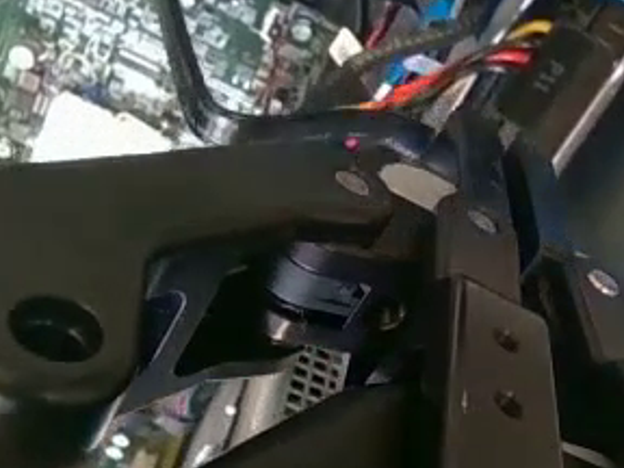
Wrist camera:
[request] Find the depth of the surface at (102, 118). Measure in mm.
[reply] 344 mm.
[request] Find the depth of the surface at (401, 191). Measure in mm.
[reply] 121 mm.
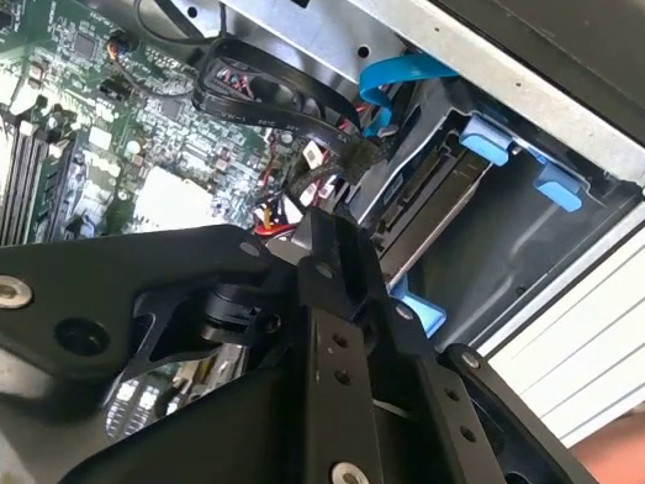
[request] Find the depth of the surface at (509, 314). Measure in mm.
[reply] 195 mm.
[request] Find the depth of the surface at (488, 182). Measure in mm.
[reply] 263 mm.
